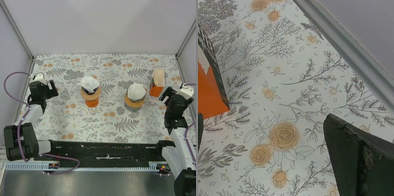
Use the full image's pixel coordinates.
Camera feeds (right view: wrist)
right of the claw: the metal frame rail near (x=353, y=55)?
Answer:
Yes.
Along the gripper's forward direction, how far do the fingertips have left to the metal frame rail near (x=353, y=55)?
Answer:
~0.173 m.
